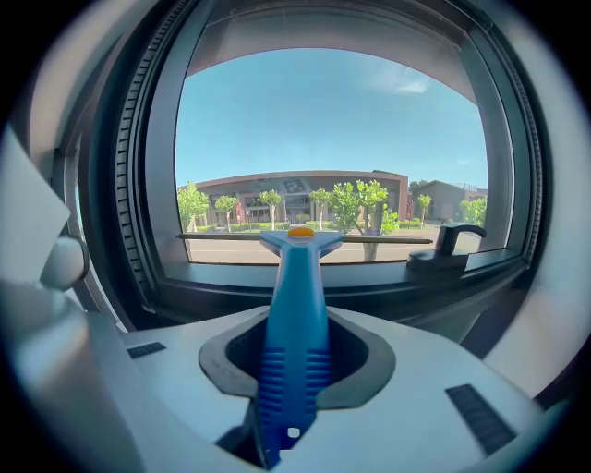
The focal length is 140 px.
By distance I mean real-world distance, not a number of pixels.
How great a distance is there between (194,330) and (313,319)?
0.069m

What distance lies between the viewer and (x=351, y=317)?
8.2 cm

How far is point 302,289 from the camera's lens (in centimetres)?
8.8

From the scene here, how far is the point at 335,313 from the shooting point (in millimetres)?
88

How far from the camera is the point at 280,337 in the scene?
70 millimetres

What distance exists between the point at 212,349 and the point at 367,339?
7.5 centimetres

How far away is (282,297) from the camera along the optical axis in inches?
3.30

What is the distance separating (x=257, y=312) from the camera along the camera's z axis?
8.7 cm

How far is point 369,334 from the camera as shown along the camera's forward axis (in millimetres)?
61

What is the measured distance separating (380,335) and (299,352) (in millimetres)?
45

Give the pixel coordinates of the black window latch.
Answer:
[448,248]

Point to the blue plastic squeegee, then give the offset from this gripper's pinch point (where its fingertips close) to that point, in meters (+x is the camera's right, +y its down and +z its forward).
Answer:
(295,277), offset (0.005, -0.026, -0.014)

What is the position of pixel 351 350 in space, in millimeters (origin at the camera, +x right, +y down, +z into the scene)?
(29, 63, 63)

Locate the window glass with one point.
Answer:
[323, 130]

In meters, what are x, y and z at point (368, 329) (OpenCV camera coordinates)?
(0.040, 0.052, 0.066)

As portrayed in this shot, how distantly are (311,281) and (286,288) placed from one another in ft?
0.058

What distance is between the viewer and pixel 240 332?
0.213 feet
